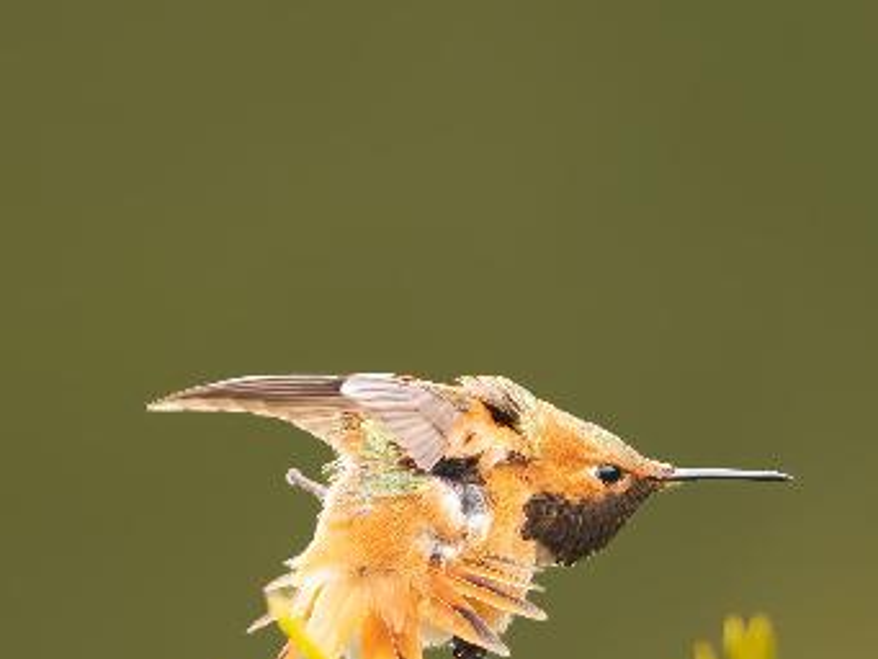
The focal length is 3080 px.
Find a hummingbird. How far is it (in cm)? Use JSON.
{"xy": [439, 508], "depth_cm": 37.2}
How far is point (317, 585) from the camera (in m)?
0.364
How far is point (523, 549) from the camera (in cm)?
36.4
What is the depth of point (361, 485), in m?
0.374
